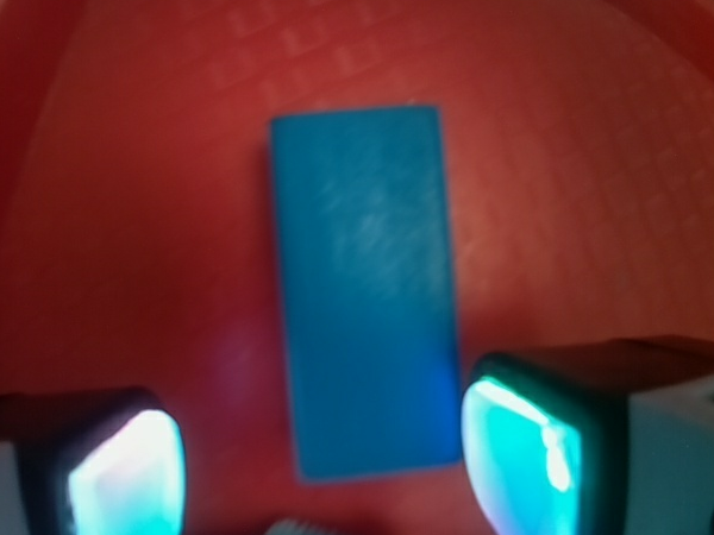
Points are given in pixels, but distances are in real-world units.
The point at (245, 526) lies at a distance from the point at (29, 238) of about 80 millimeters.
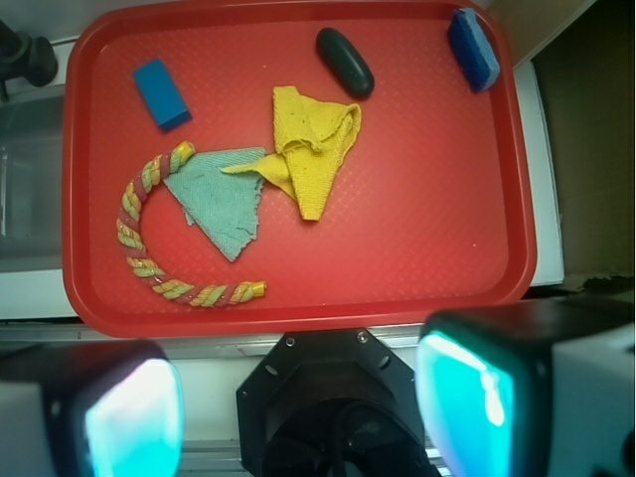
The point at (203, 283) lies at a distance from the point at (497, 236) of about 262 millimeters.
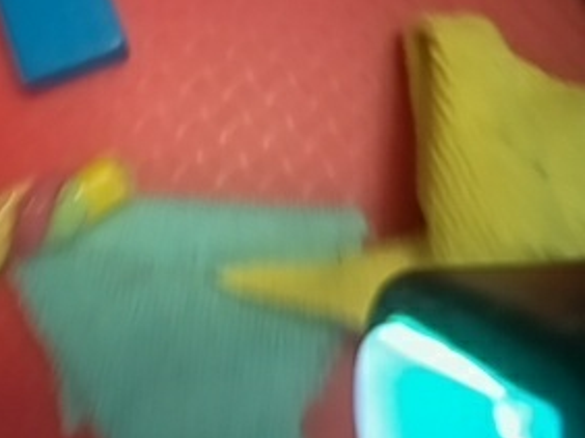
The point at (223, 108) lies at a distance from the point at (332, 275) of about 51 millimeters.
